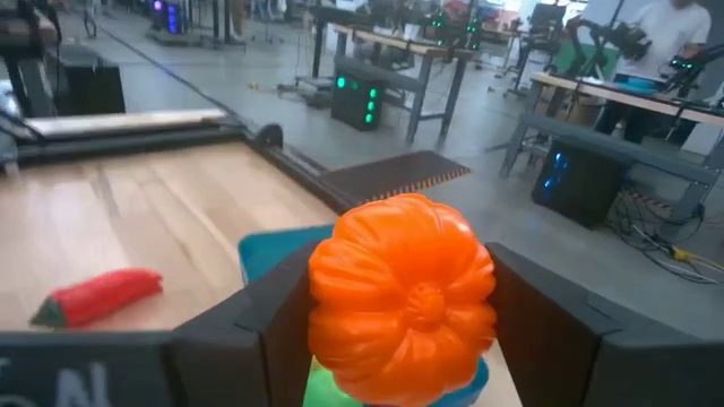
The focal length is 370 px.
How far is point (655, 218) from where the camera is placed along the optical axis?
264.1 centimetres

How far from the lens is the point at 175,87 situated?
345.0 centimetres

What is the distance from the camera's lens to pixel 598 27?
2.607 metres

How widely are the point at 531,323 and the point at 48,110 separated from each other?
8.053 feet

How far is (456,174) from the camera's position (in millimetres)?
2867

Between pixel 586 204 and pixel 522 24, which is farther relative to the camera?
pixel 522 24

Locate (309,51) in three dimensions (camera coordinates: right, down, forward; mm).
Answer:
(-669, -1965, 4785)

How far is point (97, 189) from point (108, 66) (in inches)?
83.76

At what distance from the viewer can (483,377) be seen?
0.756 ft

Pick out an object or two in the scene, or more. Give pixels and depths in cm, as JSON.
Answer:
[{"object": "orange pumpkin", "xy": [403, 300], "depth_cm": 8.3}]

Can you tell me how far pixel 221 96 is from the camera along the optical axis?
359.2cm

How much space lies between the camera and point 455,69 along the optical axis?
3.824 metres

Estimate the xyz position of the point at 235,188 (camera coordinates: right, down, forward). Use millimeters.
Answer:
(-176, -18, 516)

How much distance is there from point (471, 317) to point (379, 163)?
275.0 cm

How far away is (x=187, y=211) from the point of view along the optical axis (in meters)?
0.447

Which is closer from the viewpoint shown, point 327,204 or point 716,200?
point 327,204

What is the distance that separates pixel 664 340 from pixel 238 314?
63 mm

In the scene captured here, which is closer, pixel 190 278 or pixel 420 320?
pixel 420 320
